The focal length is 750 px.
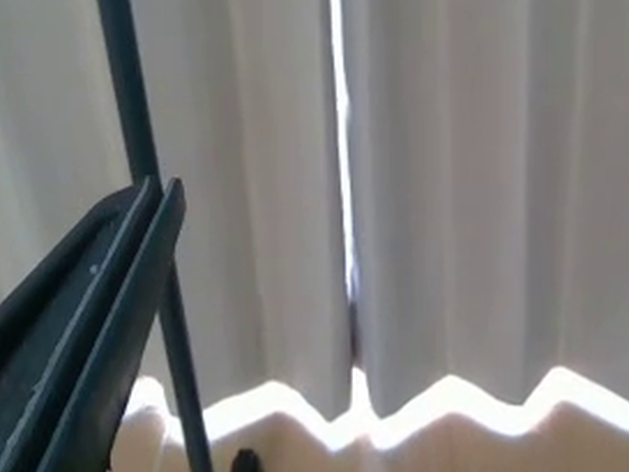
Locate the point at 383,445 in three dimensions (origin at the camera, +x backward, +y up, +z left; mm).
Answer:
(-1035, -289, -97)

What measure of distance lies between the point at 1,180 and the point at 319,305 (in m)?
0.412

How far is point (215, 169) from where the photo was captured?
92.0 cm

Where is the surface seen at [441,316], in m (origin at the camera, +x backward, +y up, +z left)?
(-1.002, -0.107, -0.172)

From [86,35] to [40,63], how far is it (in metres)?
0.063

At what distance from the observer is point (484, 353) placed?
1.016 m

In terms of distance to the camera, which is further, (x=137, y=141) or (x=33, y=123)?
(x=33, y=123)

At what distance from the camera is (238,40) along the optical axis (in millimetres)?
853

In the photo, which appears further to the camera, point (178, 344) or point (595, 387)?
point (595, 387)

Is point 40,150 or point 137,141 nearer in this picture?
point 137,141

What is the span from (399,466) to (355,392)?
12.2 centimetres

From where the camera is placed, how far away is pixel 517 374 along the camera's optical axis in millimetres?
1012

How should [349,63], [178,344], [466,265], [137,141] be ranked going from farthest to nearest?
1. [466,265]
2. [349,63]
3. [178,344]
4. [137,141]

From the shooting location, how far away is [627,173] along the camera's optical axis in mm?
859

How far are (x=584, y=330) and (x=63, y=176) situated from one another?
69.7 cm

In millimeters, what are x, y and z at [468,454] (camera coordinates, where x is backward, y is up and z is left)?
(-998, -295, -209)

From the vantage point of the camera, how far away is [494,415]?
40.97 inches

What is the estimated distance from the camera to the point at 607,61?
0.804 meters

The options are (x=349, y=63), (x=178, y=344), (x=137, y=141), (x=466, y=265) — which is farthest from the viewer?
(x=466, y=265)

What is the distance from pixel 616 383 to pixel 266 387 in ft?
1.631

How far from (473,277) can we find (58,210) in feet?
1.712

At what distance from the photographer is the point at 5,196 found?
0.949m

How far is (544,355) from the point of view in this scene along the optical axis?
3.340ft
